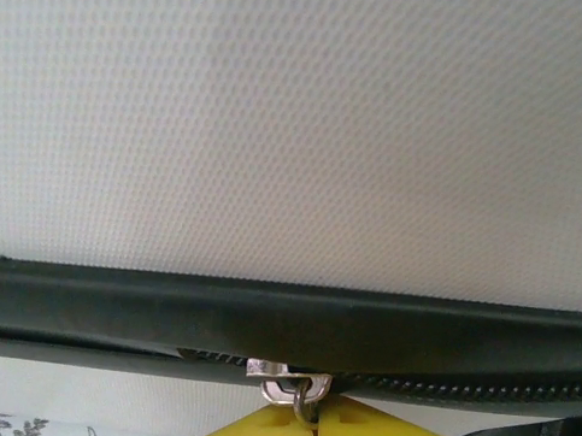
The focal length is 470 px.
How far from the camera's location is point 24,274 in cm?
7.3

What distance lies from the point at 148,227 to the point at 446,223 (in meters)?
0.040

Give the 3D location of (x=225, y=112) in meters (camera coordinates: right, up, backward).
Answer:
(-0.007, 0.012, -0.055)

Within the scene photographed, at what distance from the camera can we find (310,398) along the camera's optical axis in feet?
0.257

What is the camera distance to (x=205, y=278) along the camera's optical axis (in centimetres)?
6.9

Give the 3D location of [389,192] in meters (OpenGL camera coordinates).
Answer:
(0.012, 0.003, -0.059)

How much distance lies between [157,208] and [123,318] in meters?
0.021

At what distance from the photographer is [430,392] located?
0.258 ft

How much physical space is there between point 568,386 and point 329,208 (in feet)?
0.166

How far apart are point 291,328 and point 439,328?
0.071 ft

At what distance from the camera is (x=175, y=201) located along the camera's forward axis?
0.204 feet

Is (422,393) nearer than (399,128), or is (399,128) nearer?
(399,128)

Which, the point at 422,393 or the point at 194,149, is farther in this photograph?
the point at 422,393

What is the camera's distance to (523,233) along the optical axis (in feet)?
0.203

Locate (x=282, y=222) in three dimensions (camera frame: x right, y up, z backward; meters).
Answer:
(-0.001, -0.001, -0.062)

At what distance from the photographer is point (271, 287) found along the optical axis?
2.63 inches

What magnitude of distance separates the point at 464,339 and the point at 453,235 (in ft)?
0.055

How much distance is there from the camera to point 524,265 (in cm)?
6.4

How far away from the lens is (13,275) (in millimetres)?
73
